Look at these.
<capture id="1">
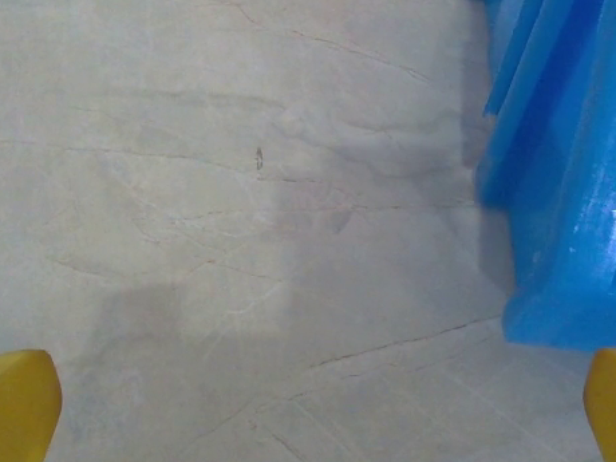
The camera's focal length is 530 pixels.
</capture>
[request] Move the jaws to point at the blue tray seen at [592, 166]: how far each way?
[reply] right by 0.053 meters, up by 0.030 meters
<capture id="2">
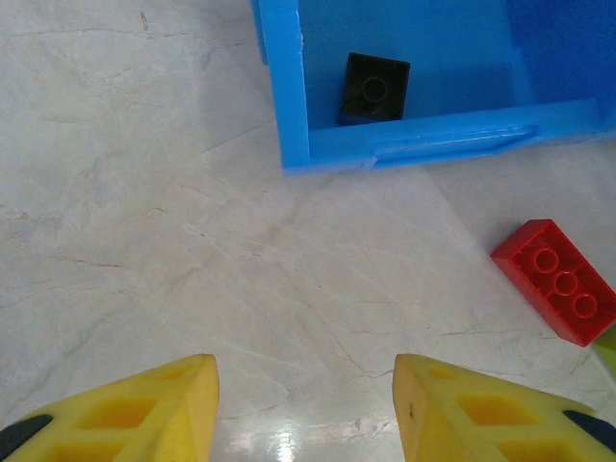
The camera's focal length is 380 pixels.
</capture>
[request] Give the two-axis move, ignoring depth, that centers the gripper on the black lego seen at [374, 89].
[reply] right by 0.037 meters, up by 0.054 meters
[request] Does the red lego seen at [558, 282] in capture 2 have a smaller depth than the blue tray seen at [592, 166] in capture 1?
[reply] no
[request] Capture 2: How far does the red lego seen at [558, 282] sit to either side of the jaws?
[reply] right by 0.137 meters
